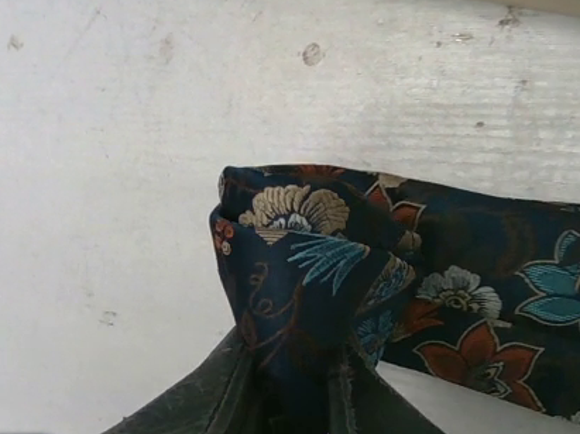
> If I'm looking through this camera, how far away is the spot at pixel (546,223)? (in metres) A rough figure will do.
0.16 meters.
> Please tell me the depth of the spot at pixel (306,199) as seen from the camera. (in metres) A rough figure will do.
0.11 meters.
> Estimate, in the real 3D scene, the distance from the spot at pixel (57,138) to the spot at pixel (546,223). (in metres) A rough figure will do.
0.19 meters.
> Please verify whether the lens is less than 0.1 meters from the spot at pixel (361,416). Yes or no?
Yes.
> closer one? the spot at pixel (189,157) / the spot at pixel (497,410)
The spot at pixel (497,410).
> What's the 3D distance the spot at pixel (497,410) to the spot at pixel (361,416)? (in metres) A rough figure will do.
0.10 meters.
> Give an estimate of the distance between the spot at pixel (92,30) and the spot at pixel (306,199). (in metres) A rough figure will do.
0.17 meters.
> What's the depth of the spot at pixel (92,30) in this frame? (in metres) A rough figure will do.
0.24 meters.
